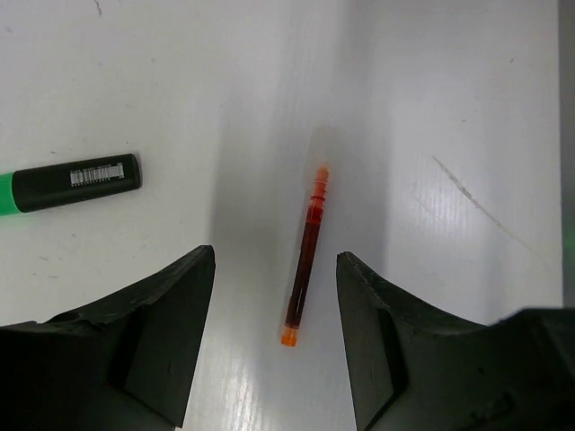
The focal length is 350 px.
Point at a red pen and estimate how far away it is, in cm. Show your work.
Pixel: (322, 174)
Opposite edges: (288, 345), (324, 164)
Size in the image = √((324 - 288)² + (345 - 164)²) = 185 px
Physical size ≈ 11.6 cm
Depth = focal length · physical size / size in the image = 350 · 11.6 / 185 = 21.9 cm
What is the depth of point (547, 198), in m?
0.232
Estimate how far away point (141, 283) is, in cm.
10.3
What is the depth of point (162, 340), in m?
0.093
